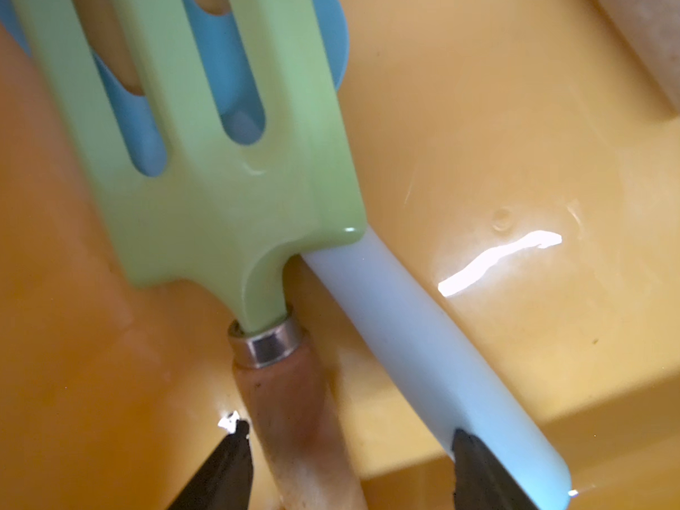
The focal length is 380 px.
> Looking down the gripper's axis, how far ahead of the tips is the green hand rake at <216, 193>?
1.7 cm
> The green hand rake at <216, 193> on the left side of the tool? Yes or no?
Yes
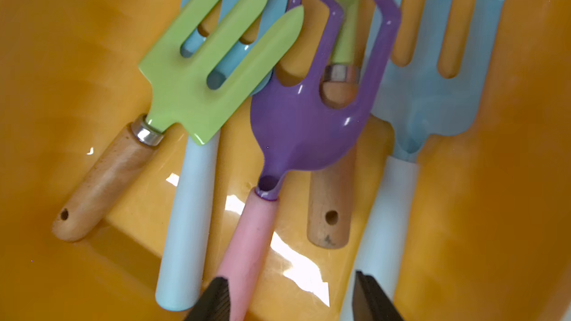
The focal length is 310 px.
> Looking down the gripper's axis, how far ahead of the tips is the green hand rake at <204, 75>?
9.9 cm
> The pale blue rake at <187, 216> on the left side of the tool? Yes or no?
Yes
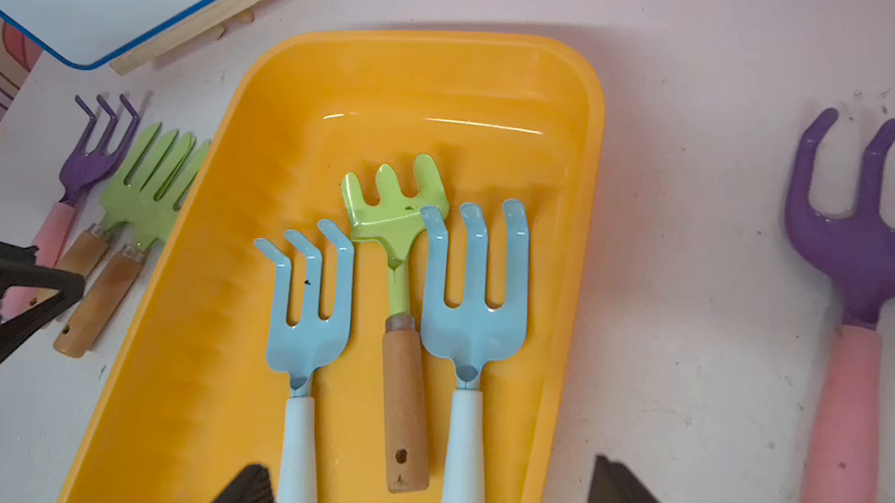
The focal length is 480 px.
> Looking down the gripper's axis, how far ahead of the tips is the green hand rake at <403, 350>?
15.6 cm
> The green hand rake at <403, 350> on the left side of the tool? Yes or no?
Yes
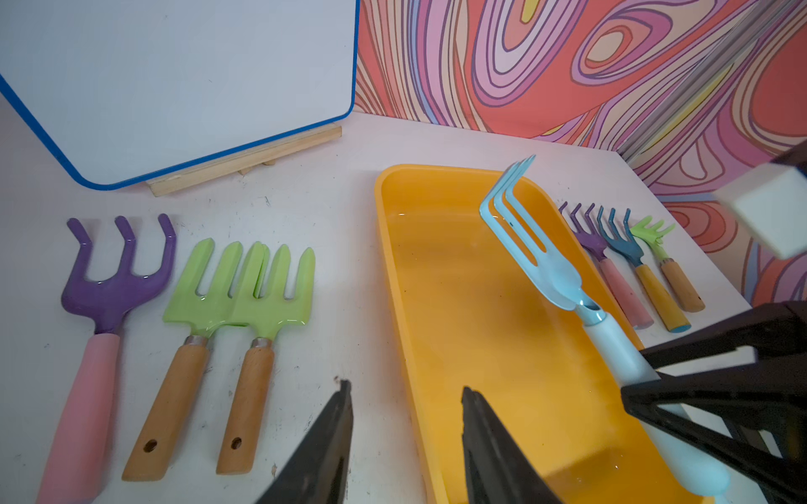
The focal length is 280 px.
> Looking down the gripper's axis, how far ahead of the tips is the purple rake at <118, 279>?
14.8 cm
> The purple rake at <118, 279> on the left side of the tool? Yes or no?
Yes
